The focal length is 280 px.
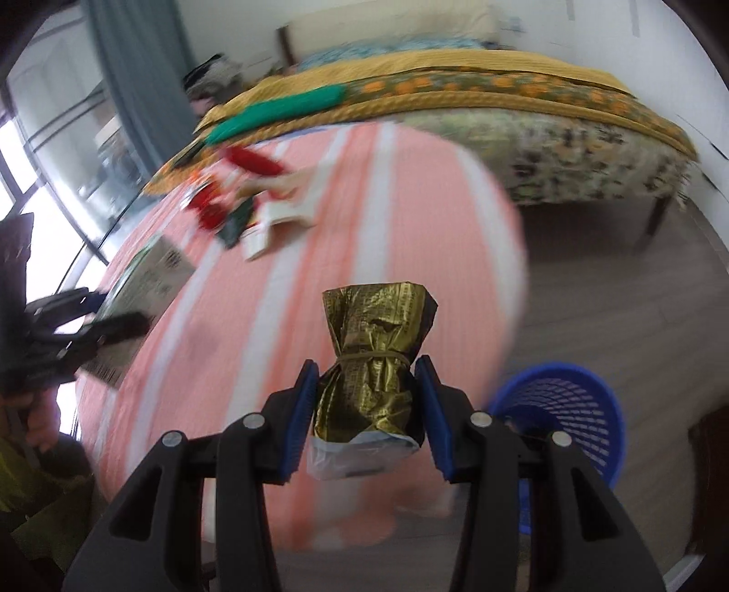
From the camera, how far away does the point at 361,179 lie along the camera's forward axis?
0.320 m

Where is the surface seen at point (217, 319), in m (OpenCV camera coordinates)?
(-0.135, 0.017, 0.232)

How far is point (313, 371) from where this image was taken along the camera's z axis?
0.369 ft

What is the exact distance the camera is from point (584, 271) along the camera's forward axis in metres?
0.685

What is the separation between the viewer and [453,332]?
18.2cm

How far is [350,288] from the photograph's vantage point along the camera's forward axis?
5.24 inches

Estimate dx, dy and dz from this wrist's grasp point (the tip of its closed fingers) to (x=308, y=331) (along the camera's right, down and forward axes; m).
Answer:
(-0.043, -0.014, 0.076)

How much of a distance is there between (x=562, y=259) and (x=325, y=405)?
91.8 centimetres

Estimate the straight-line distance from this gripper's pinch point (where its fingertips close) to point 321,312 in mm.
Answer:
95

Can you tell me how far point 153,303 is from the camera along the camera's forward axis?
0.150 meters

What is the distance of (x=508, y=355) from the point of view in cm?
17.3

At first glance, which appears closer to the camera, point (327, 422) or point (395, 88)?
point (327, 422)

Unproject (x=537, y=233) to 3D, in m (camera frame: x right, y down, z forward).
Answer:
(0.591, -0.231, 0.807)

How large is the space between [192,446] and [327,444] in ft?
0.161

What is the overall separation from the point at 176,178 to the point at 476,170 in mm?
684

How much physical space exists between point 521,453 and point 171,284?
210 mm

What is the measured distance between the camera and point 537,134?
46.9 centimetres

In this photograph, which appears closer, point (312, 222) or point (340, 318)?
point (340, 318)

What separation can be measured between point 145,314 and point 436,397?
18.3 cm

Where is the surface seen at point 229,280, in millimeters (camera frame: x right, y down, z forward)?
(-136, -20, 260)

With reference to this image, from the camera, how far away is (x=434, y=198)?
0.271m

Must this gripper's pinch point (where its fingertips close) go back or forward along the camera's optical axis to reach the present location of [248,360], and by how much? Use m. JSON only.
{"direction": "forward", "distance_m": 0.071}

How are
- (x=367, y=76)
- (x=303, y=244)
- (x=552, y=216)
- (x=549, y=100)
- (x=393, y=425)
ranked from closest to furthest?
1. (x=393, y=425)
2. (x=303, y=244)
3. (x=549, y=100)
4. (x=367, y=76)
5. (x=552, y=216)

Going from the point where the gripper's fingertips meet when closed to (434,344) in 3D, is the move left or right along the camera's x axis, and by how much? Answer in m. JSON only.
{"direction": "right", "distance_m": 0.045}

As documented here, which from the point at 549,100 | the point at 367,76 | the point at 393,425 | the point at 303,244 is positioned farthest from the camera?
the point at 367,76

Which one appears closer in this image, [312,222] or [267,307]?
[267,307]

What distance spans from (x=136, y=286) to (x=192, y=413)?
0.108 meters
